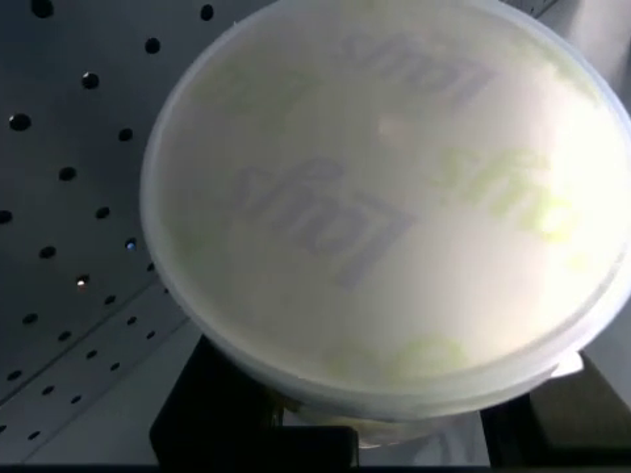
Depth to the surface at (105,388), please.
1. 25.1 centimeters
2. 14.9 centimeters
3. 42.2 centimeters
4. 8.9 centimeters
1
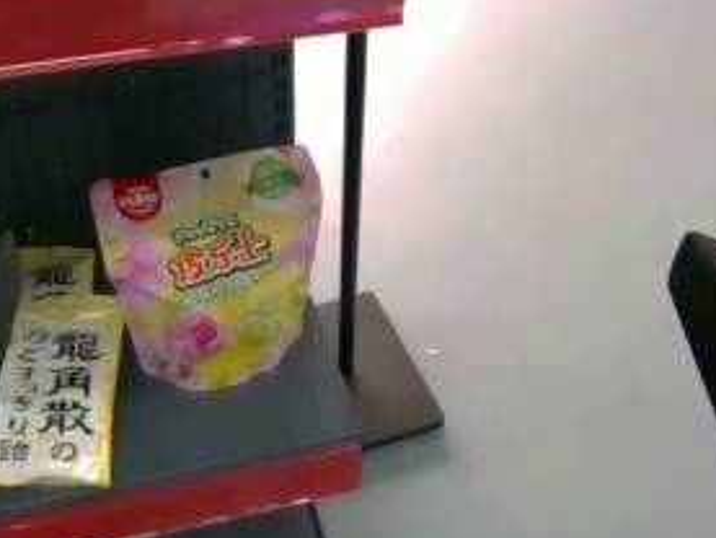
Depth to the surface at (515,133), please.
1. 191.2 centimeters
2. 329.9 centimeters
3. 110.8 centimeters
1
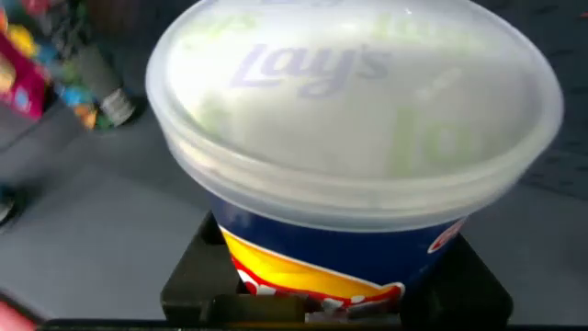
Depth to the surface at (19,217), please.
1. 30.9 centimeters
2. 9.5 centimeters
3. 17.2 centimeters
1
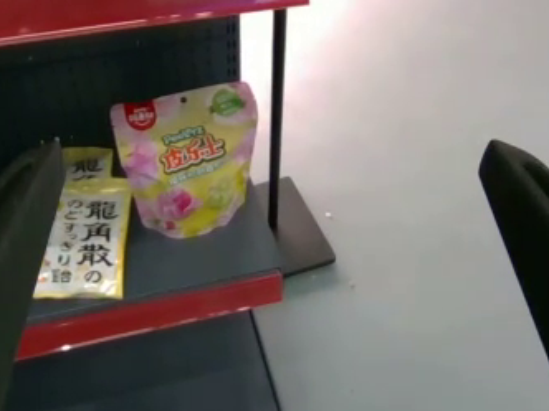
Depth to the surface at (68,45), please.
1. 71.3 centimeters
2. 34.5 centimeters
1
